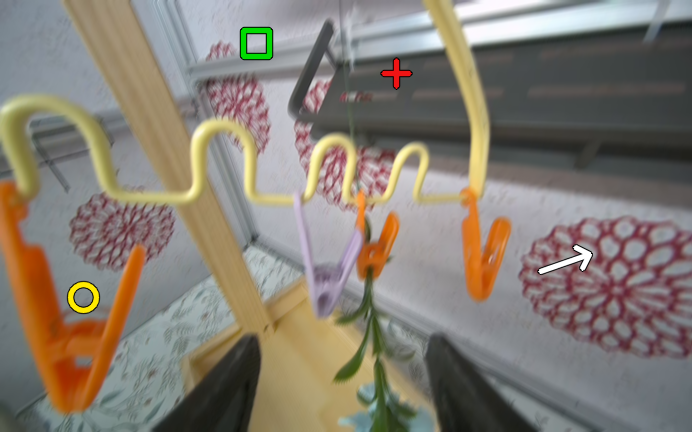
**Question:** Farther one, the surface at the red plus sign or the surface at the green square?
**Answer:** The surface at the green square

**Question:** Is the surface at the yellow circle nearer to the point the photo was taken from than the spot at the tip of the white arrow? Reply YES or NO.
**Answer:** NO

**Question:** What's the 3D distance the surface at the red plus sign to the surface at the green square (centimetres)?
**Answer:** 28.6 centimetres

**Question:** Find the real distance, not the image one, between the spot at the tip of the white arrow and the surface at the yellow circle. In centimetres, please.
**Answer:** 83.7 centimetres

